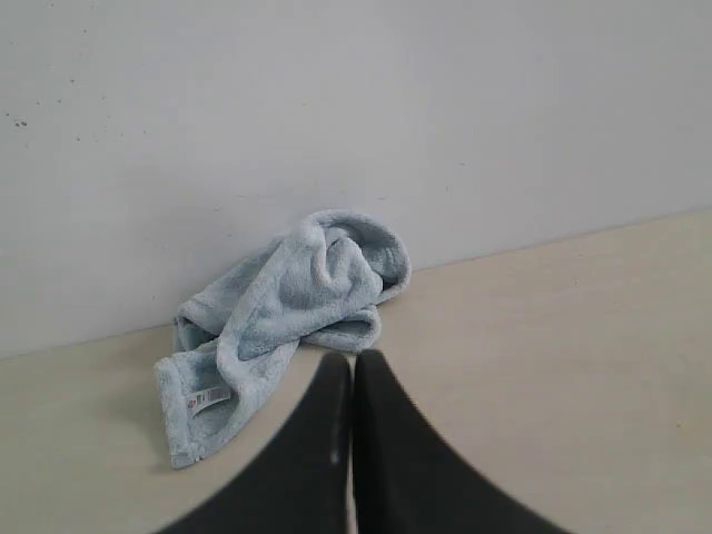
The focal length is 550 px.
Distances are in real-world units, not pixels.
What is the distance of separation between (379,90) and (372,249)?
7.22 inches

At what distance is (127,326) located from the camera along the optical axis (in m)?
0.800

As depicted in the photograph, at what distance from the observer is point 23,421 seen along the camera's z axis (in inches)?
25.58

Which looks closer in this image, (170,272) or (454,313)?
(454,313)

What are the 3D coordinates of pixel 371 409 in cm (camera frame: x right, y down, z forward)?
(0.3, 2.7, 9.0)

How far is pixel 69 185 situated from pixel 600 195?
0.659 meters

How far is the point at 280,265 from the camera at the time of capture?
2.002ft

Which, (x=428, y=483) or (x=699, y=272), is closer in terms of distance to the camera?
(x=428, y=483)

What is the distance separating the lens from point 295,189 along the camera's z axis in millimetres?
682

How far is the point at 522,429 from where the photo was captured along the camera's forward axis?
40.8 centimetres

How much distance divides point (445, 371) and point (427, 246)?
224 mm

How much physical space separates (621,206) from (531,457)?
37.3cm

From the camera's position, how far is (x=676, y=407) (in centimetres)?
38.9

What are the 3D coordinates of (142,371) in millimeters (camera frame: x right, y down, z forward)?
(-260, 157, 679)

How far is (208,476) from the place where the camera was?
46.3 cm

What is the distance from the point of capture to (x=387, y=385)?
99 millimetres

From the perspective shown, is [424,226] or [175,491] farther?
[424,226]

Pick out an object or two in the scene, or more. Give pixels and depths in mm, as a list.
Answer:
- towel (285, 306): 612 mm
